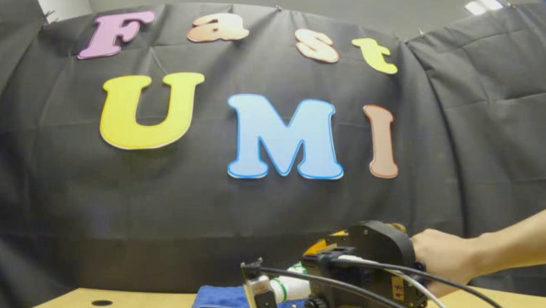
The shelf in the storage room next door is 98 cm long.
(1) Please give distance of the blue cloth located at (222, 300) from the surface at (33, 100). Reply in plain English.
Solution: The distance separating the blue cloth located at (222, 300) and the surface at (33, 100) is roughly 1052 millimeters.
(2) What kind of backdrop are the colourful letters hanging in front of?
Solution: A dark, black fabric-like curtain.
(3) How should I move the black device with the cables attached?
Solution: Gently, without tugging the cables.
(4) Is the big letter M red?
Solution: No, it's blue.
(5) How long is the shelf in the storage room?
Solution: The shelf in the storage room is 98 cm long.
